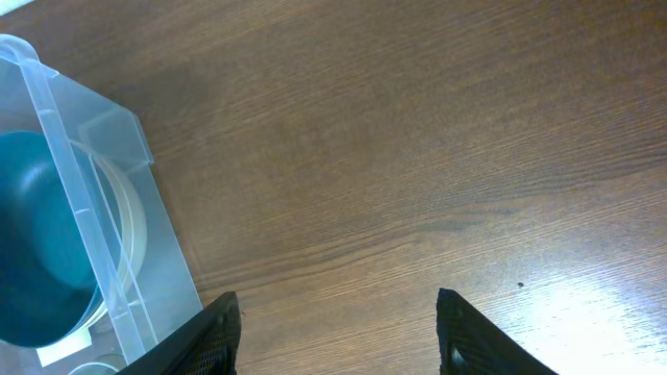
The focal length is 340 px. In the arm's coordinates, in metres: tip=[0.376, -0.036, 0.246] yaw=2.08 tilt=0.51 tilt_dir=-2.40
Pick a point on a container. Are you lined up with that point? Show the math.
Container: pixel (89, 128)
Going straight down, the gripper lands at: (363, 236)
Gap right in the image ≈ -0.240 m
Gap up in the image ≈ 0.097 m
Image right, in the arm's axes = (cos(yaw), sin(yaw)) = (cos(2.08), sin(2.08)) = (-0.487, 0.873)
Image up, in the arm's axes = (-sin(yaw), cos(yaw)) = (-0.873, -0.487)
Move = gap right × image right + gap up × image up = -0.240 × (-0.487, 0.873) + 0.097 × (-0.873, -0.487) = (0.032, -0.257) m
New position = tip + move = (0.376, -0.036) + (0.032, -0.257) = (0.408, -0.293) m
Distance to move = √(0.032² + (-0.257)²) = 0.259 m
Lined up (within 0.02 m)? 0.259 ≥ 0.02, so no
